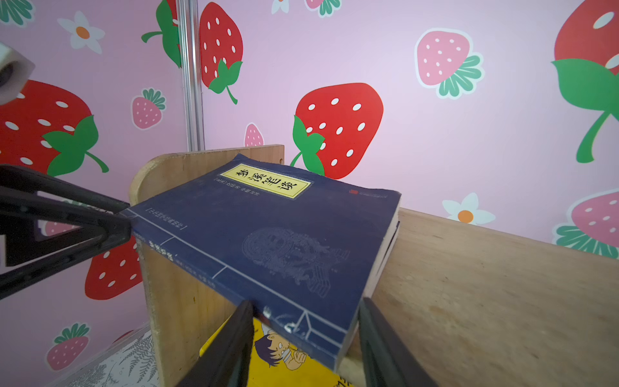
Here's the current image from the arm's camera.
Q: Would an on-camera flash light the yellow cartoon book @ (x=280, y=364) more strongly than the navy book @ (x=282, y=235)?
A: No
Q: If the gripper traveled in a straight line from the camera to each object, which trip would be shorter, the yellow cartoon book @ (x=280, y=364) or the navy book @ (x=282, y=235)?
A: The navy book
